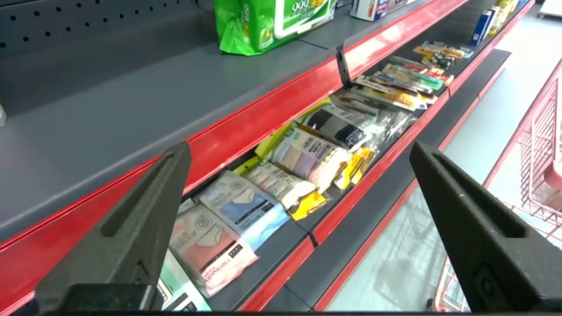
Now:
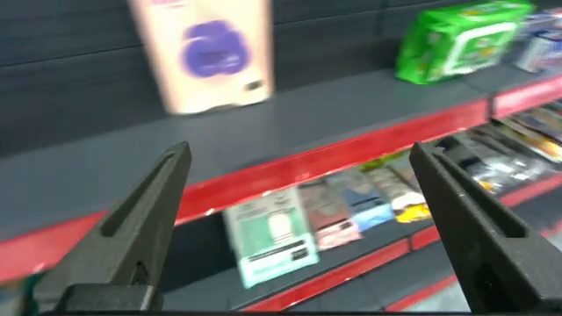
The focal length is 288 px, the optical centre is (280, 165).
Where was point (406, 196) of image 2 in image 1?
[295, 189]
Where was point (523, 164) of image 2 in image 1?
[390, 119]
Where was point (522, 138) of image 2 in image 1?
[382, 95]
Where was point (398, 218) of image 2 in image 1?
[294, 216]
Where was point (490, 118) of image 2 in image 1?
[348, 79]
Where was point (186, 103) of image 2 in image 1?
out of view
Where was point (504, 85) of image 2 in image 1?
[349, 37]
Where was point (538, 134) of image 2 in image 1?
[393, 88]
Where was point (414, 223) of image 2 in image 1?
[311, 215]
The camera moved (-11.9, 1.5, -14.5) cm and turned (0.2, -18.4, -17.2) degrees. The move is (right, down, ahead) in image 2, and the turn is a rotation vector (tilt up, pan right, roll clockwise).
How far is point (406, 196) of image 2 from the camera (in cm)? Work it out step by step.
Same point in image 1: (295, 189)
Lens distortion: small
With the camera's turn undone = (295, 189) rotated by (-0.2, 18.4, 17.2) degrees = (382, 210)
Parallax in x = 382 − 406 = -24 px
Pixels from centre = 382 − 280 = 102 px
Depth = (focal length × move right − pixels from centre × move ahead) ÷ parallax = (288 × (-11.9) − 102 × (-14.5)) ÷ (-24) = (-3427.2 − (-1479)) ÷ (-24) = -1948.2 ÷ (-24) = 81.2 cm
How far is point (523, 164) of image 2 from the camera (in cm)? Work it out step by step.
Same point in image 1: (390, 119)
Lens distortion: small
With the camera's turn undone = (390, 119) rotated by (-0.2, 18.4, 17.2) degrees = (526, 168)
Parallax in y = 168 − 164 = 4 px, too small to triangulate
Estimated depth ≈ 88.4 cm
